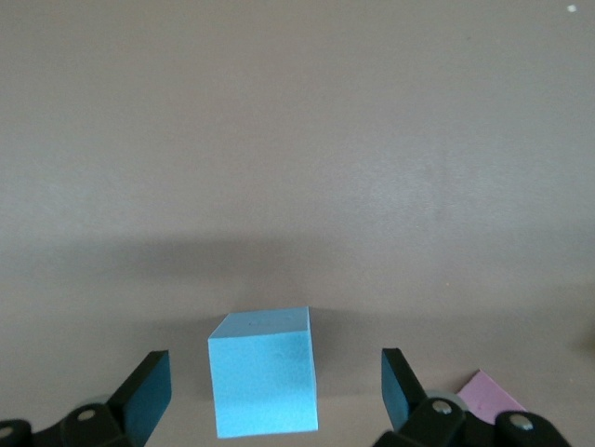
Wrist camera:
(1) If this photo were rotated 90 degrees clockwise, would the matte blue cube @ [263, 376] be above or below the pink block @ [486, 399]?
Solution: Above.
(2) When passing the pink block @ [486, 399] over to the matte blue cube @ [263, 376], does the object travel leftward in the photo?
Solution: Yes.
